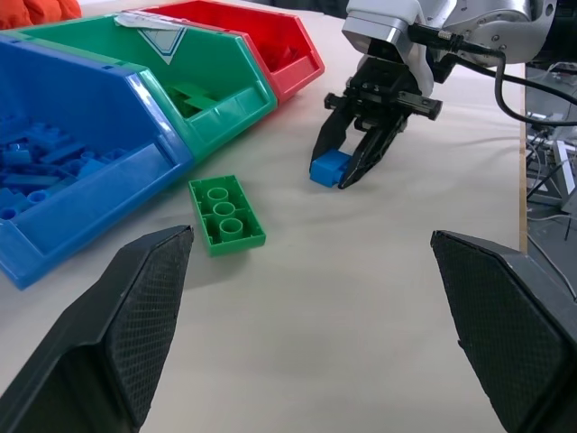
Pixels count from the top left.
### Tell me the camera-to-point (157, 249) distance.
7.6 centimetres

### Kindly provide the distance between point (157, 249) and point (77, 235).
11.3 centimetres

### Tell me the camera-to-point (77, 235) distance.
16.4 centimetres

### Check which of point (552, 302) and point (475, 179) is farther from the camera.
Point (475, 179)

